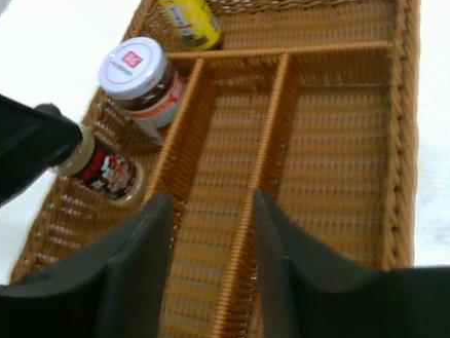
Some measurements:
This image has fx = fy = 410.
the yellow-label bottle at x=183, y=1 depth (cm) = 39
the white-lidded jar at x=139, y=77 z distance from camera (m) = 0.33
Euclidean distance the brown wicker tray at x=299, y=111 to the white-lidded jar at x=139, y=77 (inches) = 6
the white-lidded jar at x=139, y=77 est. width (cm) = 8
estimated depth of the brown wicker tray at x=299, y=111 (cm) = 37
